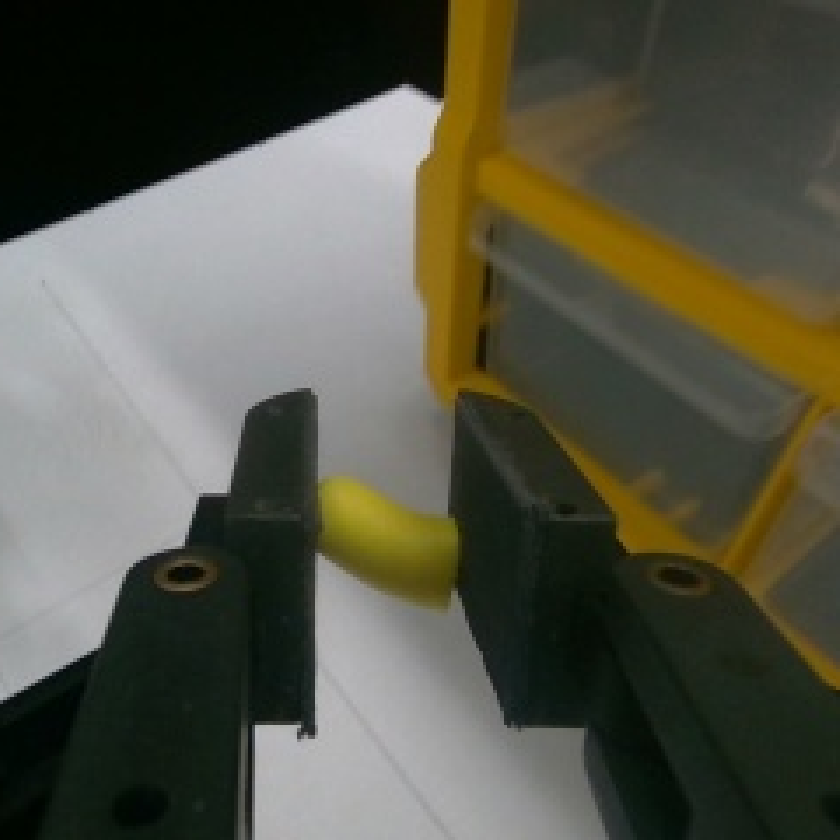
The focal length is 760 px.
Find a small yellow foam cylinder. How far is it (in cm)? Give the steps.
Location: (393, 544)
Endpoints: (368, 584), (399, 506)
Apparent size = √((399 − 368)² + (584 − 506)²) = 84 px
Actual size ≈ 1.0 cm
Depth = focal length × actual size / apparent size = 760 × 1.0 / 84 = 9.0 cm
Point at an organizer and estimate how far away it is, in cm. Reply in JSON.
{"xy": [736, 183], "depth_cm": 17.5}
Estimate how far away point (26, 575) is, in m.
0.290
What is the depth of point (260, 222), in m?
0.435
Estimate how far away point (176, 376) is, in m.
0.357
